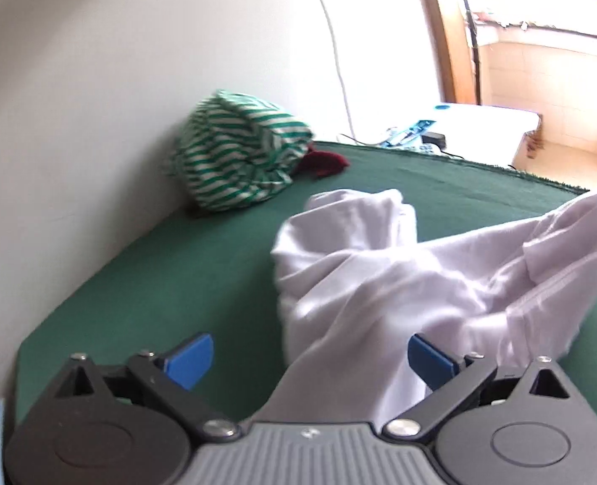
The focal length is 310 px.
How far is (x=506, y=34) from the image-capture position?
4.985 ft

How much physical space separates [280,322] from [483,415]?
244 millimetres

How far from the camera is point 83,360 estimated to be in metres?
0.08

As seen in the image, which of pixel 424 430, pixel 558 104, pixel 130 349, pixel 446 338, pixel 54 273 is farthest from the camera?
pixel 558 104

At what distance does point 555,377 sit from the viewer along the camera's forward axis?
0.07m

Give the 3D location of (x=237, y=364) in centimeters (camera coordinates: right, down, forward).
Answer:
(-5.6, 10.8, 26.2)

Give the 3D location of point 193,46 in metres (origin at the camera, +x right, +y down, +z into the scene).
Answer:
(-0.217, -0.405, 0.524)

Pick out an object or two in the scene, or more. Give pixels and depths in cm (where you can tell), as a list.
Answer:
- green-and-white striped garment [236,149]: 48.0 cm
- crumpled white garment [392,275]
- green tablecloth [177,267]: 43.5 cm

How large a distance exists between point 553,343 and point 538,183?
0.967ft

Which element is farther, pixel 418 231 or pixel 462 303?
pixel 418 231

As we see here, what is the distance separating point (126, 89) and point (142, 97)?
0.122ft

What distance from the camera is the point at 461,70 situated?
3.653ft

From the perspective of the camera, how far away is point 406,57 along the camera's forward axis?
3.175ft

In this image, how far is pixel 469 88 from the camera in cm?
118.7

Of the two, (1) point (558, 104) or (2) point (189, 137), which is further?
(1) point (558, 104)

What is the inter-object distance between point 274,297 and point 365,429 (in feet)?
0.87

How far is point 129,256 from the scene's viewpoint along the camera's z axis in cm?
52.8

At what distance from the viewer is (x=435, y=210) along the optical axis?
0.35m
